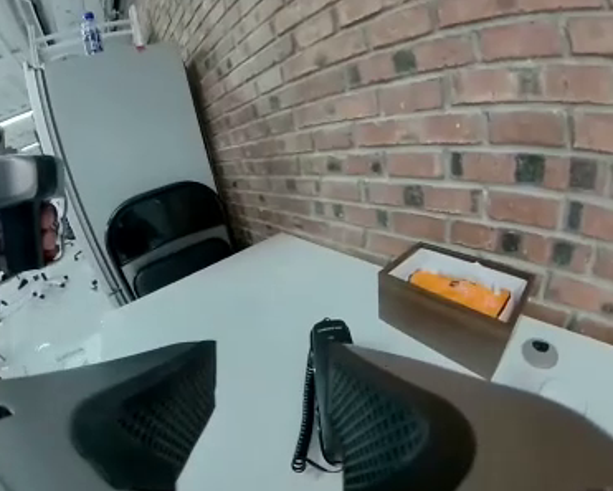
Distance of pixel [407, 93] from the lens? about 36.7 cm
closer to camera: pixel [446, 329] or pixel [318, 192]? pixel [446, 329]
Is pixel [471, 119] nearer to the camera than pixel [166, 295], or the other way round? pixel [471, 119]
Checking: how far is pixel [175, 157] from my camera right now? about 80.2 cm
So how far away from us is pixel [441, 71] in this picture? about 31.2 cm
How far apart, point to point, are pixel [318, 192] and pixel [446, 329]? about 44.5 cm
